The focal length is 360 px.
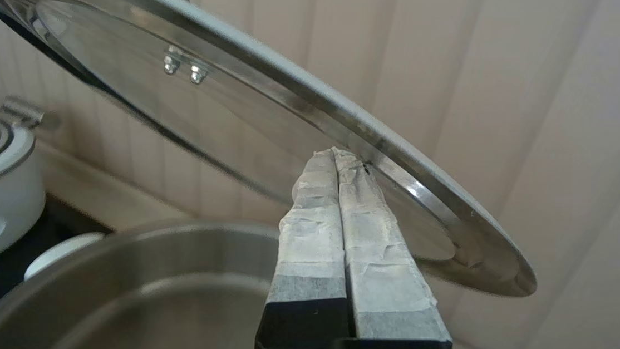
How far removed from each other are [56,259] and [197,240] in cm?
13.2

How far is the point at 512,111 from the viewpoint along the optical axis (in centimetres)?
29.6

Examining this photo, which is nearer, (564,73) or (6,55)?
(564,73)

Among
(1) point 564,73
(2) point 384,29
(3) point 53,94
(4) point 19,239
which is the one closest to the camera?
(1) point 564,73

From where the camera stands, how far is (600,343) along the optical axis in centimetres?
32.7

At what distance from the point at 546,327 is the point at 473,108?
0.227 metres

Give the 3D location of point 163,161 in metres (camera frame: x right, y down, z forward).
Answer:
(-0.223, -0.020, 0.541)

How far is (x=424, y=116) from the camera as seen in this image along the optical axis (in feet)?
1.092

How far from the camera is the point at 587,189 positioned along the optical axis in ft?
0.949

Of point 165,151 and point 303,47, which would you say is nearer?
point 303,47

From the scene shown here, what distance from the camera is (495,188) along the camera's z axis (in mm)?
324

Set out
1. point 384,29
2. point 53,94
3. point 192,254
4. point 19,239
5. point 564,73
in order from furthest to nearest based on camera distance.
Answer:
point 53,94
point 19,239
point 192,254
point 384,29
point 564,73

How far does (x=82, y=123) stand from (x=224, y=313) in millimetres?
437

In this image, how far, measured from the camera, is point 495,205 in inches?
12.98

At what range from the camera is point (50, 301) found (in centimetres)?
30.8

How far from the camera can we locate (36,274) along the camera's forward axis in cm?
30.4

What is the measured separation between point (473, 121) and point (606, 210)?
0.409 feet

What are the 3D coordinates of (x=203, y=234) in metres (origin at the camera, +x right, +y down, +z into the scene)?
(-0.120, 0.067, 0.403)

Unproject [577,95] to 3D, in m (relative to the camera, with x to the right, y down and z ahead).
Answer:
(0.203, -0.060, 0.271)

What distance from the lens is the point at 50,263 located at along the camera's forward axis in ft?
1.036

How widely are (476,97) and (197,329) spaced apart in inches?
14.14

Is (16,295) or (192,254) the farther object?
(192,254)

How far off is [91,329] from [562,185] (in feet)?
1.476
